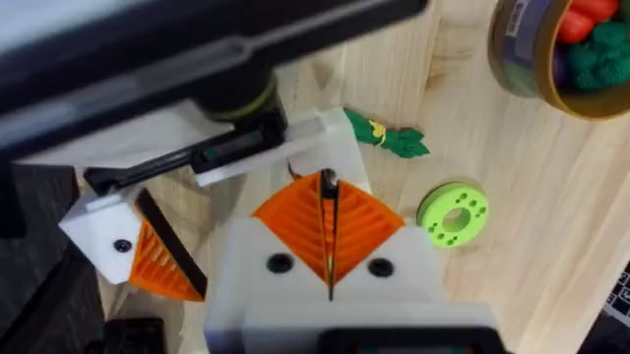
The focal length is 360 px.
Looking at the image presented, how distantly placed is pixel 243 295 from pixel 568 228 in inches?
22.55

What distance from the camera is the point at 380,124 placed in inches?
15.53

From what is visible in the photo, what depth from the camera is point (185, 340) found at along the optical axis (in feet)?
1.615

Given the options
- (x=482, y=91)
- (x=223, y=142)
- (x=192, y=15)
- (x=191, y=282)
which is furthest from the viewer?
(x=482, y=91)

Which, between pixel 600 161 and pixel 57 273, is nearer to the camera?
pixel 57 273

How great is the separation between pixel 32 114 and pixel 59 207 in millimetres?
1534

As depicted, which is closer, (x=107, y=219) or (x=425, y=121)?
(x=107, y=219)

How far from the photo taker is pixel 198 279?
9.94 inches

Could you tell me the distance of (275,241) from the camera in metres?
0.103

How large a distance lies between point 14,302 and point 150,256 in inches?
66.62

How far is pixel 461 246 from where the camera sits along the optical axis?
1.630 ft

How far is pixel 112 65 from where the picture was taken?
0.063 m

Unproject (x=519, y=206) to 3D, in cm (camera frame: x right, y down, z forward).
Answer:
(26.8, 4.6, 48.2)

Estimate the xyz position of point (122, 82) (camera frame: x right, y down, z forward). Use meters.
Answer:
(-0.036, -0.016, 0.066)

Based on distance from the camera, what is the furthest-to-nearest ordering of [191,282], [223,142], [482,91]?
[482,91]
[191,282]
[223,142]

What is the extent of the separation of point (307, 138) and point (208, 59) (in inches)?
5.37

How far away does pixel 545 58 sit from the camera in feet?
0.989

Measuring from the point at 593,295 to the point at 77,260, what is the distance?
732 millimetres

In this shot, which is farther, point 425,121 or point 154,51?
point 425,121

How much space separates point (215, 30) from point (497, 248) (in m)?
0.539

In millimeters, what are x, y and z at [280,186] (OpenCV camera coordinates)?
(-45, 17, 413)

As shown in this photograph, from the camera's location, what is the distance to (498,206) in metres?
0.477

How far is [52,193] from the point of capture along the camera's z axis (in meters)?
1.279
